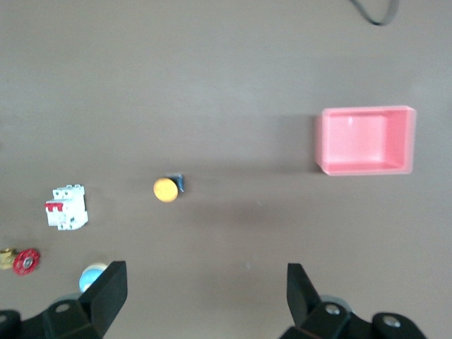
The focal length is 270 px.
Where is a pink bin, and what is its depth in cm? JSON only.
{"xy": [361, 140], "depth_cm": 52.4}
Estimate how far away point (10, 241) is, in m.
0.568
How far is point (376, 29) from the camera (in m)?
0.492
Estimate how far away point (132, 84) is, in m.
0.514
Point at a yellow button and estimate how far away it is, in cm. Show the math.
Position in the image: (165, 190)
Edges: (157, 181), (175, 199)
Size in the image = √((175 - 157)² + (199 - 181)²) = 25 px
Real size ≈ 4.5 cm
Distance = focal length × real size / size in the image = 270 × 4.5 / 25 = 48.6 cm
